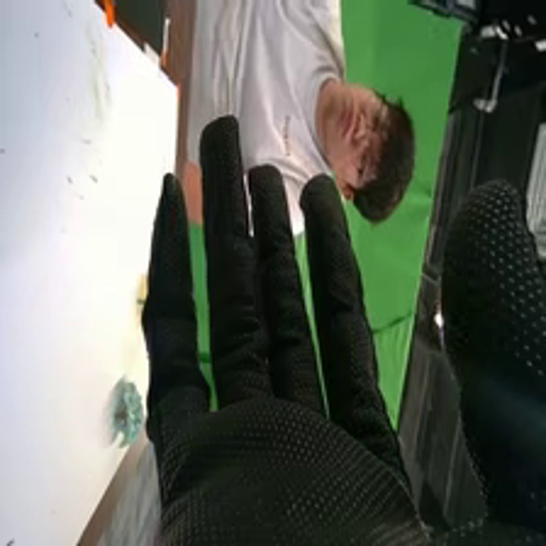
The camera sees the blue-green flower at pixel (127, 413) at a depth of 0.3 meters.
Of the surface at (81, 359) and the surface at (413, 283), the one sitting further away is the surface at (413, 283).
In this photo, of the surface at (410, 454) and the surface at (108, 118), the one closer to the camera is the surface at (108, 118).
